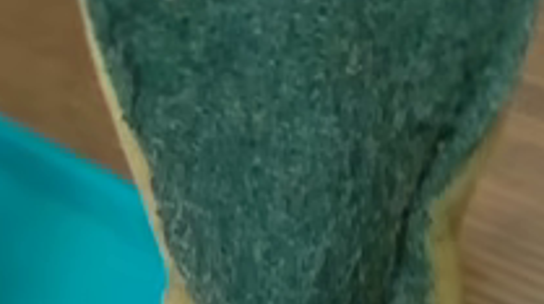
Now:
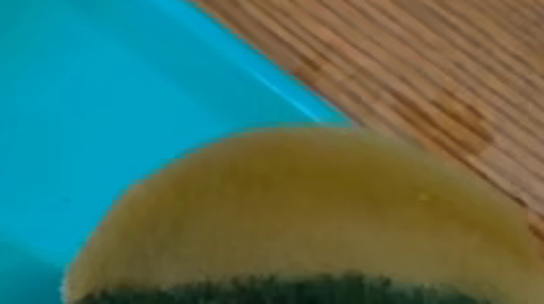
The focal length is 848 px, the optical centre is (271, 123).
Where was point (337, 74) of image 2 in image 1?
hidden
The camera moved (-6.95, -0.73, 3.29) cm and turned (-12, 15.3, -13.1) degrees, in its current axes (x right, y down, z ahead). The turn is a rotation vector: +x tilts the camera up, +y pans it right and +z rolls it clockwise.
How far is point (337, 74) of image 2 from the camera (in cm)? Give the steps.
Same point in image 1: hidden, so can't triangulate
Depth ≈ 22.8 cm
